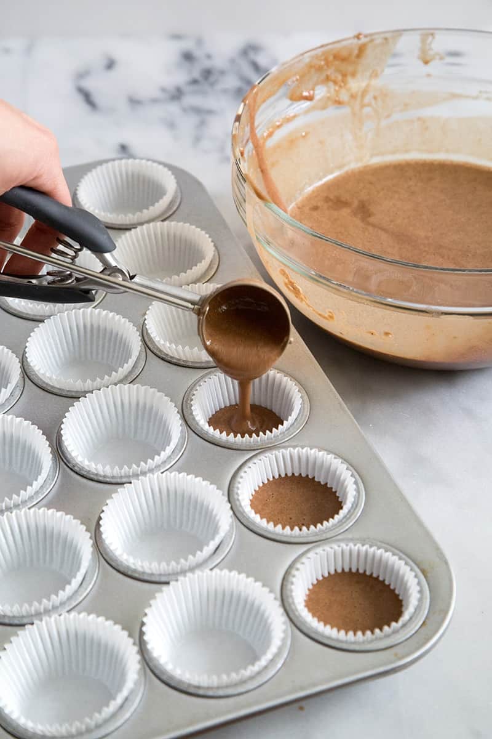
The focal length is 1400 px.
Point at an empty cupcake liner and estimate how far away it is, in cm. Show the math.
Location: (214, 633)
Edge pixels: (142, 635), (288, 632)
Apparent span = sqrt((288 - 142)^2 + (635 - 632)^2) = 146 px
True span ≈ 7.2 cm
Depth = focal length * true span / apparent span = 1400 * 7.2 / 146 = 69.0 cm
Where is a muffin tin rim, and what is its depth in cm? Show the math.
Location: (358, 646)
Edge pixels: (281, 592), (428, 607)
Apparent span = sqrt((428 - 281)^2 + (607 - 592)^2) = 148 px
True span ≈ 7.2 cm
Depth = focal length * true span / apparent span = 1400 * 7.2 / 148 = 68.1 cm
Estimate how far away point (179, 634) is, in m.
0.70
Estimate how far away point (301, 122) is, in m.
0.92
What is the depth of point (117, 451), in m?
0.80
